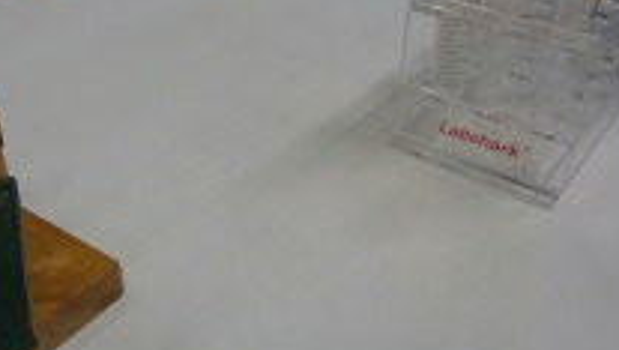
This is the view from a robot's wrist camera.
Prompt: Find the real distance, not the image one, between the spot at (x=103, y=7) and the spot at (x=473, y=109).
Response: My estimate is 28.5 cm.

Prompt: Going by depth from the camera, is the spot at (x=447, y=40) the nearer one relative to the spot at (x=103, y=73)?
Response: Yes

Prompt: Looking at this photo, is the spot at (x=473, y=109) farther from the camera than the spot at (x=61, y=312)?
Response: Yes

Prompt: Who's closer to the camera, the spot at (x=103, y=7) or the spot at (x=536, y=333)?
Response: It's the spot at (x=536, y=333).

Prompt: Please verify whether the lens is less than 74 cm from the spot at (x=186, y=82).
Response: Yes

Prompt: What's the 3D distance the spot at (x=186, y=82) to the spot at (x=103, y=73)?
Response: 5.0 cm or so.

